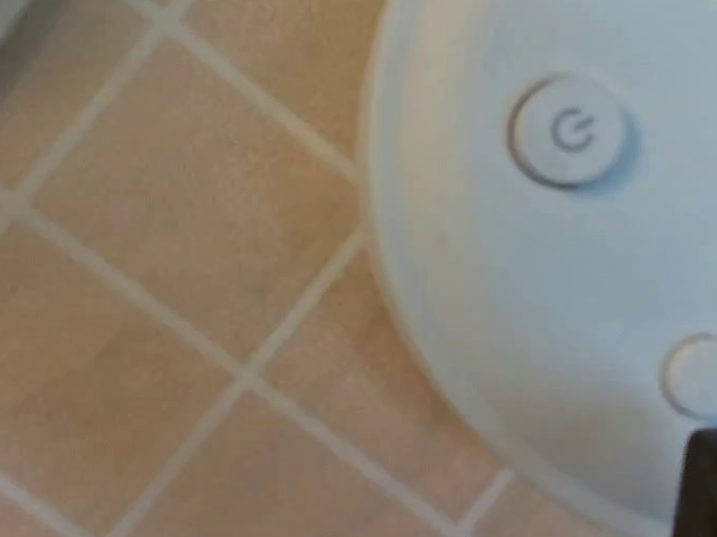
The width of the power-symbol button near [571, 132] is 0.6 inches.
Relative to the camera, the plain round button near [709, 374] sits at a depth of 5.3 inches.
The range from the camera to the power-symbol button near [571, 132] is 5.1 inches.
